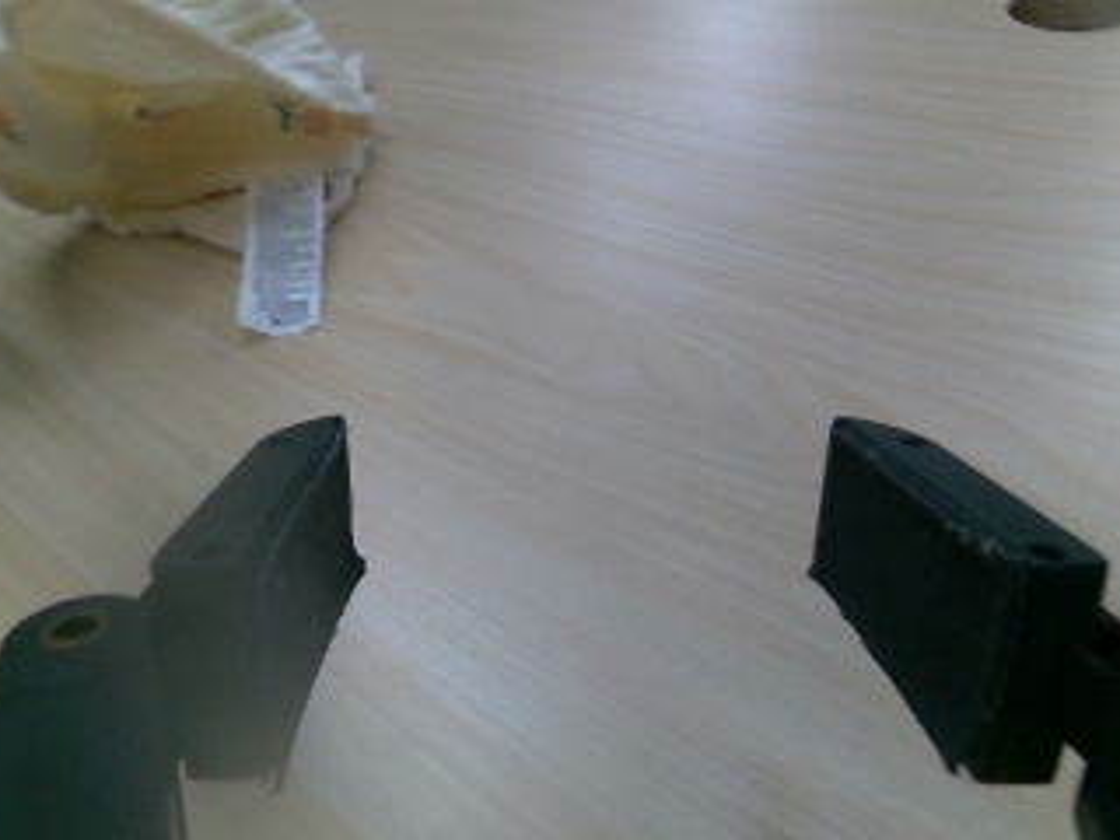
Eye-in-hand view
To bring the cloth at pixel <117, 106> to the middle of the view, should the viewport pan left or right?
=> left
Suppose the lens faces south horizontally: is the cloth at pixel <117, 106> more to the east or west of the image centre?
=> east
